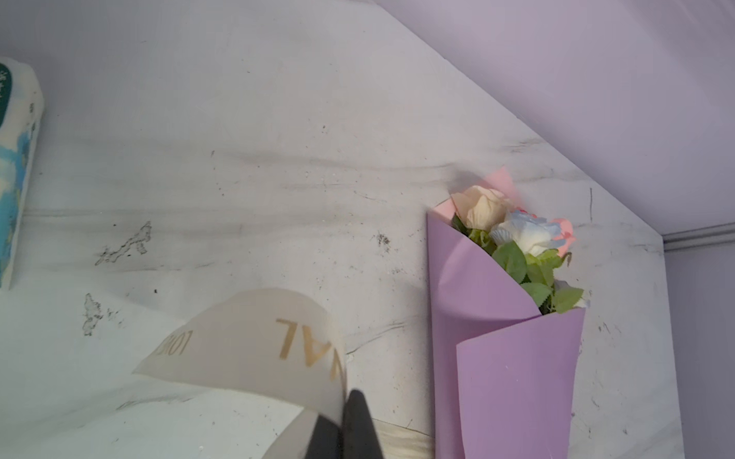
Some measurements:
- Camera distance of pixel (416, 422)?
- 0.387 m.
- How much distance separates the camera from pixel (105, 118)?
- 0.280 m.
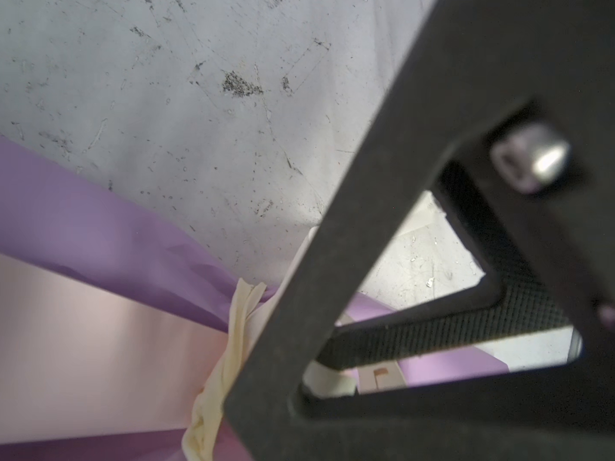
- Camera distance of pixel (27, 35)?
- 0.204 m.
- How much distance separates the camera from pixel (275, 54)?
- 0.220 m.
